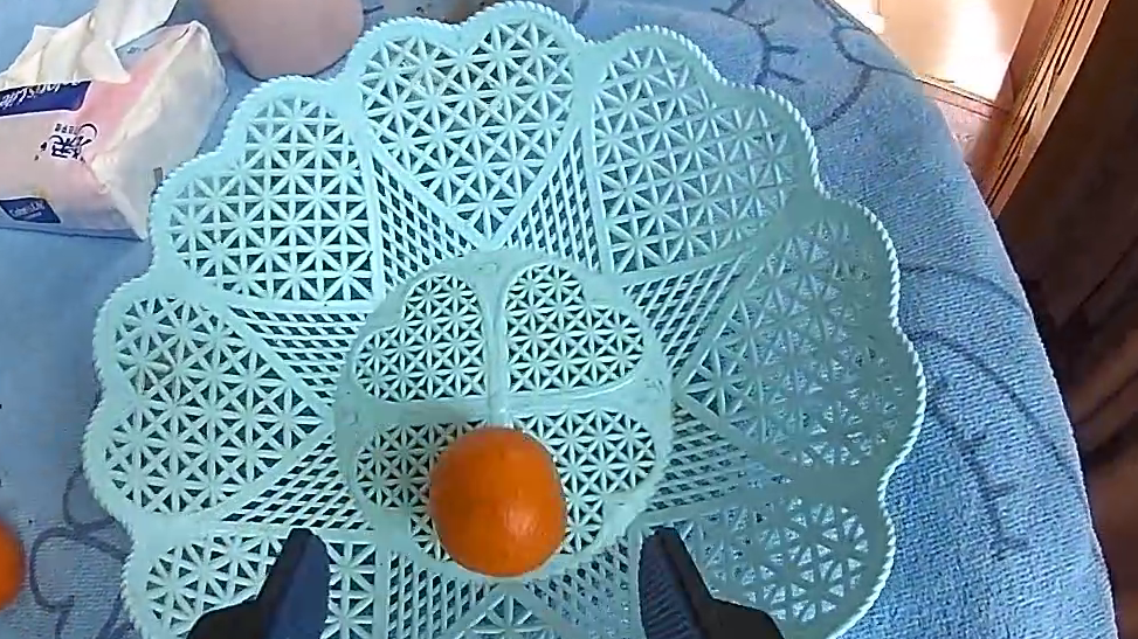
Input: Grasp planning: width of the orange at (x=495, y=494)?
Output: Roughly 3.4 centimetres.
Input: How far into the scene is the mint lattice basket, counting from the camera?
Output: The depth is 23.9 centimetres.
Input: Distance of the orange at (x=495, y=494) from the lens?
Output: Estimated at 17.4 centimetres.
